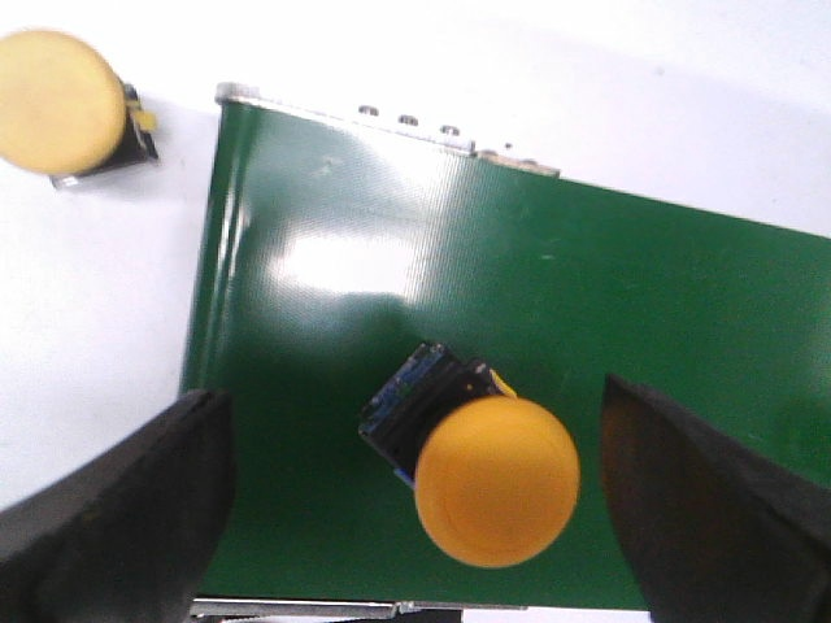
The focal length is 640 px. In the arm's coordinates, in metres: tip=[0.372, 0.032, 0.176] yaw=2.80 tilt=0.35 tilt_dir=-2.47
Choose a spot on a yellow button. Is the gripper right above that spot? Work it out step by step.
Yellow button: pixel (483, 470)
Going straight down, the gripper lands at: (353, 367)
Error right in the image ≈ 0.018 m
Error up in the image ≈ -0.006 m
Image right, in the arm's axes = (cos(yaw), sin(yaw)) = (cos(2.80), sin(2.80)) = (-0.942, 0.335)
Image up, in the arm's axes = (-sin(yaw), cos(yaw)) = (-0.335, -0.942)
Move = error right × image right + error up × image up = 0.018 × (-0.942, 0.335) + (-0.006) × (-0.335, -0.942) = (-0.015, 0.012) m
New position = tip + move = (0.372, 0.032) + (-0.015, 0.012) = (0.357, 0.044) m
Length of the move = √((-0.015)² + 0.012²) = 0.019 m
Lined up (within 0.02 m)? 0.019 < 0.02, so yes
